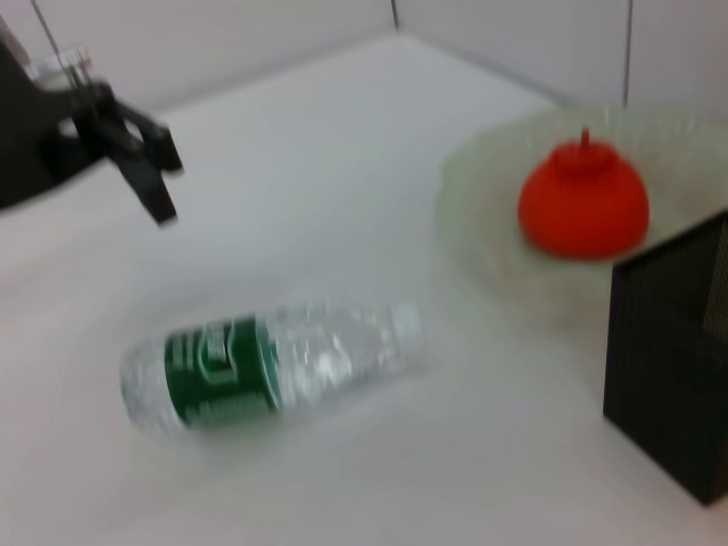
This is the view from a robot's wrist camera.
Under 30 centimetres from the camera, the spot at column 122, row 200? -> no
